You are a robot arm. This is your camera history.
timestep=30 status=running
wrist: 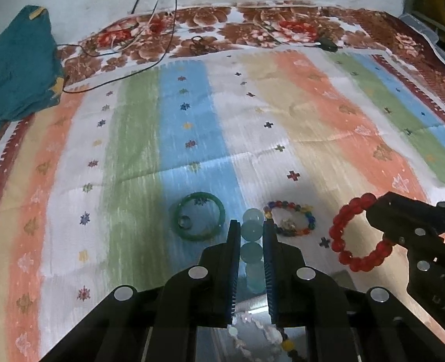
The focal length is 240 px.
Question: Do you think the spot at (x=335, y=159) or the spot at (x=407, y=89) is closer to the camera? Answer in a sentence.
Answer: Of the spot at (x=335, y=159) and the spot at (x=407, y=89), the camera is closer to the spot at (x=335, y=159).

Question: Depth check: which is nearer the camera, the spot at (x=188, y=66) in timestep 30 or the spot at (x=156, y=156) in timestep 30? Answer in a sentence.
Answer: Looking at the spot at (x=188, y=66) in timestep 30 and the spot at (x=156, y=156) in timestep 30, the camera sits closer to the spot at (x=156, y=156) in timestep 30.

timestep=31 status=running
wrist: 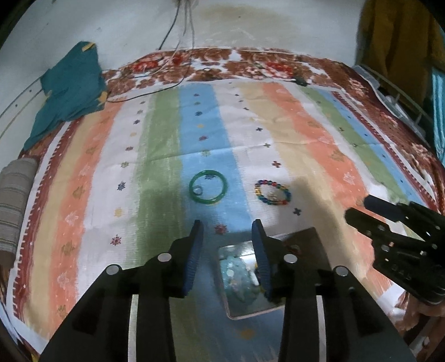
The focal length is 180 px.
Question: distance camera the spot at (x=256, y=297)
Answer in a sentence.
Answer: The distance between the camera and the spot at (x=256, y=297) comes out to 210 millimeters.

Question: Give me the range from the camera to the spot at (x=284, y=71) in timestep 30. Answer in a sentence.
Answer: From where the picture was taken, the spot at (x=284, y=71) in timestep 30 is about 553 millimeters away.

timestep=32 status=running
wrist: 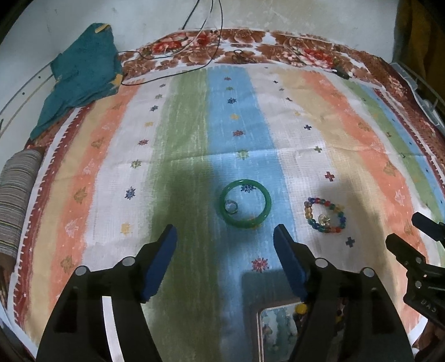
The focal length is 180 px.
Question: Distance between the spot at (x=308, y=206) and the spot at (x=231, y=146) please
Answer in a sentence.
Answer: The estimated distance from the spot at (x=231, y=146) to the spot at (x=308, y=206) is 162 millimeters.

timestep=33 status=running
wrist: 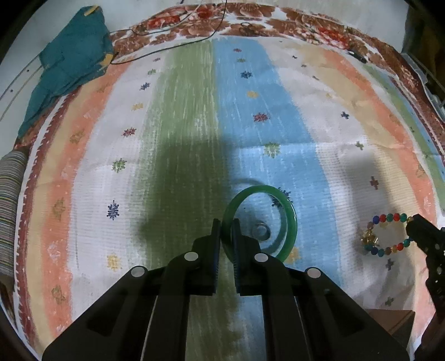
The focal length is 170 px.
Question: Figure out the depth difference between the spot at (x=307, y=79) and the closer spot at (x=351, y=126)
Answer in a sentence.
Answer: In this image, the spot at (x=307, y=79) is behind the spot at (x=351, y=126) by roughly 53 millimeters.

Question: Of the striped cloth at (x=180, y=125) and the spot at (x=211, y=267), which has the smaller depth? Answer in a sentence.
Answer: In this photo, of the striped cloth at (x=180, y=125) and the spot at (x=211, y=267), the one closer to the camera is the spot at (x=211, y=267).

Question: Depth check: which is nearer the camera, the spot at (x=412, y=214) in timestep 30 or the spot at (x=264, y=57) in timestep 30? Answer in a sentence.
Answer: Looking at the spot at (x=412, y=214) in timestep 30 and the spot at (x=264, y=57) in timestep 30, the camera sits closer to the spot at (x=412, y=214) in timestep 30.

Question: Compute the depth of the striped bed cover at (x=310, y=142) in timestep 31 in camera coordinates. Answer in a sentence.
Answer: The estimated depth of the striped bed cover at (x=310, y=142) in timestep 31 from the camera is 413 millimeters.

